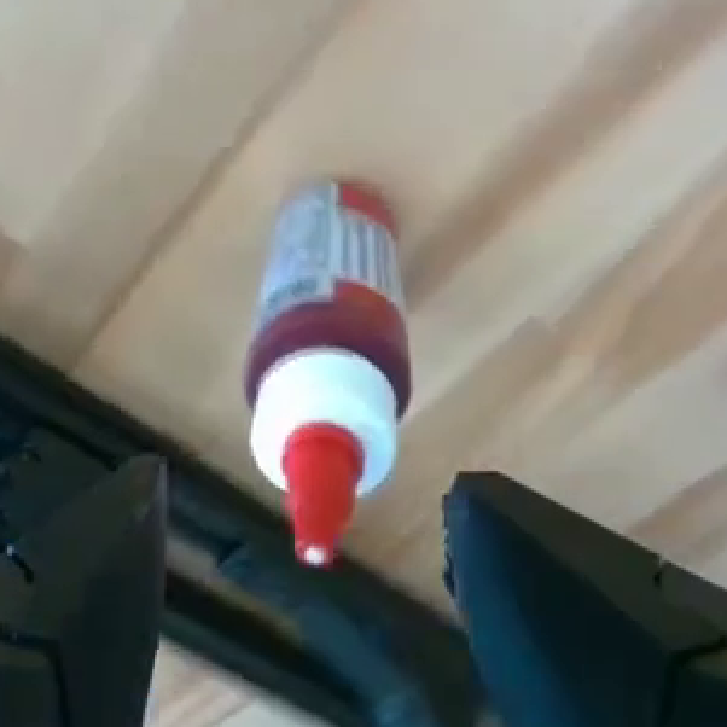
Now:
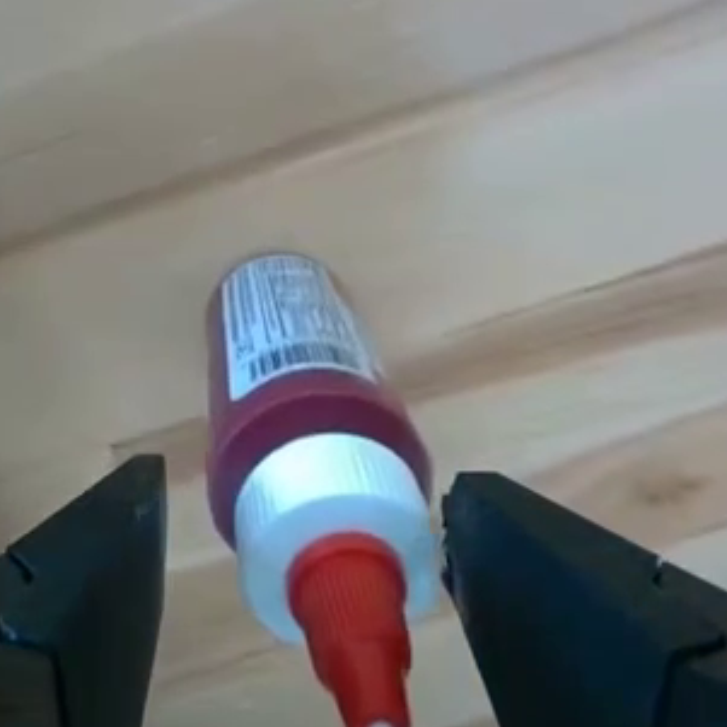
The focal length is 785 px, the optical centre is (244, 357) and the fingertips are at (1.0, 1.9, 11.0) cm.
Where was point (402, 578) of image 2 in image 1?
[360, 460]
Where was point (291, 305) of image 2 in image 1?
[291, 246]
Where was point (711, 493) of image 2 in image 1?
out of view
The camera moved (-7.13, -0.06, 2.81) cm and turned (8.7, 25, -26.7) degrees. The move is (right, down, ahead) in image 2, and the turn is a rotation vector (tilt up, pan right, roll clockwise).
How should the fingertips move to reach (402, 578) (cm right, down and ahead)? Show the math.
In image 1: (360, 460)
Lens distortion: small
Without the rotation = (360, 460) rotated by (-8.7, -25, 26.7) degrees = (-75, 551)
Disparity in x = -75 - 402 = -477 px
Pixels from centre = -75 - 244 = -319 px
Depth = (focal length * move right - pixels from centre * move ahead) / disparity = (785 * (-7.13) - (-319) * 2.81) / (-477) = (-5597.05 - (-896.39)) / (-477) = -4700.66 / (-477) = 9.9 cm
Right of the camera = (x - centre x) * depth / focal length = (402 - 244) * 9.9 / 785 = 2.0 cm
Down from the camera = (y - centre y) * depth / focal length = (578 - 357) * 9.9 / 785 = 2.8 cm
Offset = (right, down, depth) - fingertips = (2.0, 2.8, 9.9) - (1.0, 1.9, 11.0) = (1.0, 0.9, -1.1) cm
Between the fingers? yes
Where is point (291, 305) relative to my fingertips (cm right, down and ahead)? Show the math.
In image 1: (291, 246)
Lens distortion: small
Without the rotation = (291, 246) rotated by (-8.7, -25, 26.7) degrees = (-32, 312)
Disparity in x = -32 - 291 = -323 px
Pixels from centre = -32 - 244 = -276 px
Depth = (focal length * move right - pixels from centre * move ahead) / disparity = (785 * (-7.13) - (-276) * 2.81) / (-323) = (-5597.05 - (-775.56)) / (-323) = -4821.49 / (-323) = 14.9 cm
Right of the camera = (x - centre x) * depth / focal length = (291 - 244) * 14.9 / 785 = 0.9 cm
Down from the camera = (y - centre y) * depth / focal length = (305 - 357) * 14.9 / 785 = -1.0 cm
Offset = (right, down, depth) - fingertips = (0.9, -1.0, 14.9) - (1.0, 1.9, 11.0) = (-0.1, -2.9, 3.9) cm
Between the fingers? no
